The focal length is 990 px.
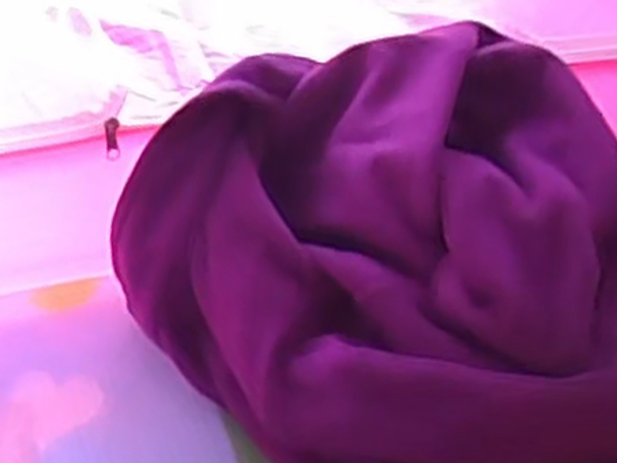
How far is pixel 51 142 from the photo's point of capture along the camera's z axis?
2.378 ft

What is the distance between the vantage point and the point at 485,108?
2.275 feet

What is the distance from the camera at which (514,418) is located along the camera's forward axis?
1.953 feet

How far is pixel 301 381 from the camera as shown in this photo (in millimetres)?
634

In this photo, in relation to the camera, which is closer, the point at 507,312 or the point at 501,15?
the point at 507,312

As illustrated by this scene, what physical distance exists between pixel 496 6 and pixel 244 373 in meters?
0.657

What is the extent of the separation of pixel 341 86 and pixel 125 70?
0.345m

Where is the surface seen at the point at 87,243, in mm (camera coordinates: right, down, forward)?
(-174, 9, 772)

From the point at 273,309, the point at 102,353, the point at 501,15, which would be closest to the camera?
the point at 273,309

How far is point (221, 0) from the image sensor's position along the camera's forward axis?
1.068 metres

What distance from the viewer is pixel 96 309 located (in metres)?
0.767

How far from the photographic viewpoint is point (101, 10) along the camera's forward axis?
1.044m

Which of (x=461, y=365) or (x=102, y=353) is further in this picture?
(x=102, y=353)

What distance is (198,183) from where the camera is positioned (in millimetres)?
681

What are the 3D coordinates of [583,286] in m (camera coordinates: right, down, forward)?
(0.165, 0.034, 0.613)

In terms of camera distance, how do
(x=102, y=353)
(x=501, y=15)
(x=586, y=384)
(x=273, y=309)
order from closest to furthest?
1. (x=586, y=384)
2. (x=273, y=309)
3. (x=102, y=353)
4. (x=501, y=15)

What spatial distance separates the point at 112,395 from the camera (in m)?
0.711

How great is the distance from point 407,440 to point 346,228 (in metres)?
0.147

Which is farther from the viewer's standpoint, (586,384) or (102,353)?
(102,353)

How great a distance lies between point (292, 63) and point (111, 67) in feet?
1.022

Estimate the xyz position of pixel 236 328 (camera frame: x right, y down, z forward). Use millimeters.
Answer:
(-48, 65, 655)

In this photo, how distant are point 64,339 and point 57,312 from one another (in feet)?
0.086

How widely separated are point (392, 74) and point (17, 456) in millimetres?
370
